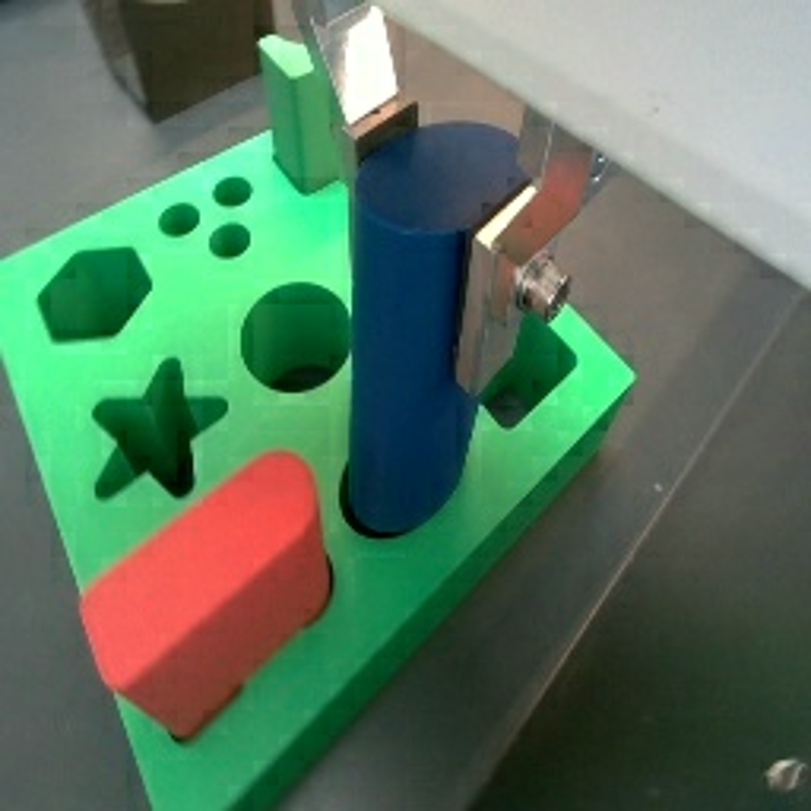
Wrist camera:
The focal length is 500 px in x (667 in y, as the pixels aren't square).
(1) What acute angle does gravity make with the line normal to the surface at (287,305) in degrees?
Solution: 86
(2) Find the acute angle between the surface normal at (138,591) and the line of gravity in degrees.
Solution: 1
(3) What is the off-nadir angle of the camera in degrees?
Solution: 37
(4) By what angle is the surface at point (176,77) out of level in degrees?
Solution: 89
